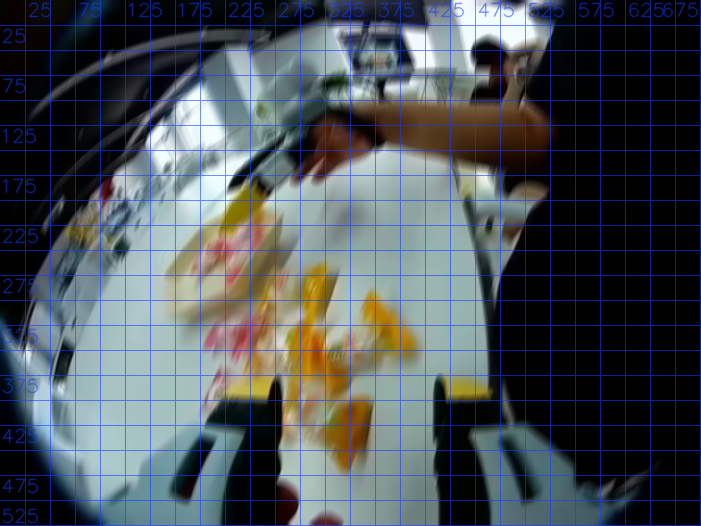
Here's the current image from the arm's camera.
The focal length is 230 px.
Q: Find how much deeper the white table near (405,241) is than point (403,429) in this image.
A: 4.5 inches.
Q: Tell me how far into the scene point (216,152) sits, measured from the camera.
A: 89.4 inches.
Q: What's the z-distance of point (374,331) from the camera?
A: 5.8 inches.
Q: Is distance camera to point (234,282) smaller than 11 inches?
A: Yes.
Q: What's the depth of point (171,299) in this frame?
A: 9.0 inches.
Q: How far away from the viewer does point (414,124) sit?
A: 8.9 inches.
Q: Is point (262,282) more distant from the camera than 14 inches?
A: No.
